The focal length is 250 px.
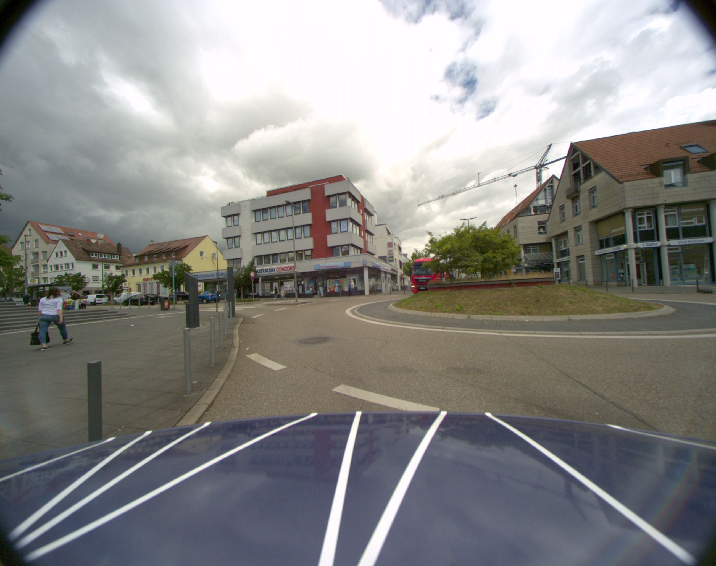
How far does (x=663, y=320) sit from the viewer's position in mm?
8197

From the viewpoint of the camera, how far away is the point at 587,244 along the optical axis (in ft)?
90.1

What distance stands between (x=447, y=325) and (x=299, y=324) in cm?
608

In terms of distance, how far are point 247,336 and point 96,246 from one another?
72.5 meters

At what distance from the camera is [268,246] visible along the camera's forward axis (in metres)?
38.5

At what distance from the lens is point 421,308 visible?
11919mm

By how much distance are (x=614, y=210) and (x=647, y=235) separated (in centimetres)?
340

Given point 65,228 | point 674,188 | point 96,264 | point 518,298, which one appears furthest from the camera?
point 65,228

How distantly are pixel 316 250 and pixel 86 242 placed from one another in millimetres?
56488

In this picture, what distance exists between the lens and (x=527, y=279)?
12302 mm

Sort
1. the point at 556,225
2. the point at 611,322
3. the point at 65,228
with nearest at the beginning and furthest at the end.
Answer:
the point at 611,322
the point at 556,225
the point at 65,228

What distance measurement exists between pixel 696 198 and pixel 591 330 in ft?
88.2

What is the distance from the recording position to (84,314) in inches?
539

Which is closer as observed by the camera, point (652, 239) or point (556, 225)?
point (652, 239)

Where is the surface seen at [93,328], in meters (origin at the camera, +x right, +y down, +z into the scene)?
(-12.12, 1.94, 11.45)

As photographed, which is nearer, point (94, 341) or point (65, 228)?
point (94, 341)

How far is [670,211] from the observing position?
880 inches

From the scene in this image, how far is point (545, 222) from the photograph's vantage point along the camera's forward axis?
3919 centimetres

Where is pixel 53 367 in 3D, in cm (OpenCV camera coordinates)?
(-695, 184, 571)

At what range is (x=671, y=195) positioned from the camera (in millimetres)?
21389

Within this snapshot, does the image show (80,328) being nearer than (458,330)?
No

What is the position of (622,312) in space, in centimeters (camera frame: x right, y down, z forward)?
(927, 93, 887)

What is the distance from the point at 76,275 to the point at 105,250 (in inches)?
330
